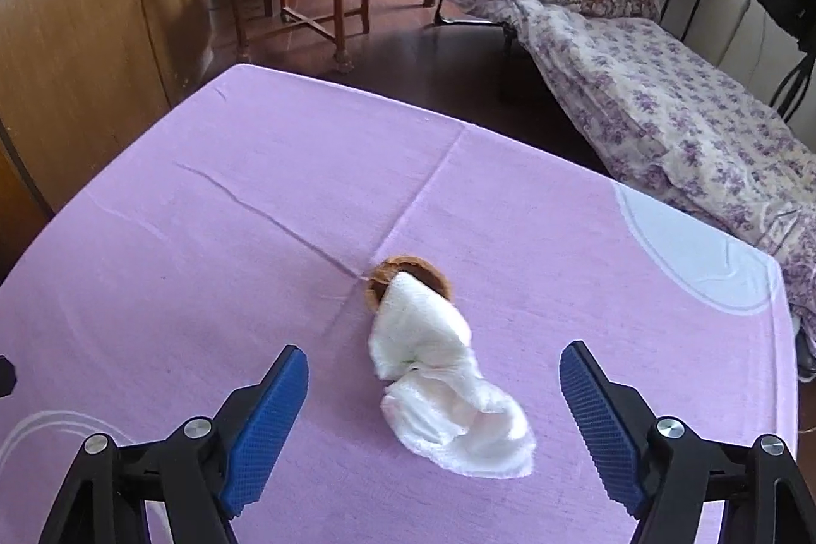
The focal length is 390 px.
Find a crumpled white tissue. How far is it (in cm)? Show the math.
Location: (444, 377)
Opposite edges: (381, 411), (475, 356)
Apparent size = √((475 − 381)² + (411 − 356)²) = 109 px
Actual size ≈ 3.7 cm
Distance = focal length × actual size / apparent size = 390 × 3.7 / 109 = 13.2 cm
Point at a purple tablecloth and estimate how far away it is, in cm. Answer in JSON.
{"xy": [246, 235], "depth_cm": 18.1}
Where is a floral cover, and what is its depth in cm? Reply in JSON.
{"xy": [688, 115], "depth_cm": 61.9}
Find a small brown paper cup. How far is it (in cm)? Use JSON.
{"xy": [432, 275], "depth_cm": 15.8}
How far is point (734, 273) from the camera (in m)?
0.201
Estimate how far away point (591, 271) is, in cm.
19.0
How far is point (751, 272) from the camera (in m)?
0.204
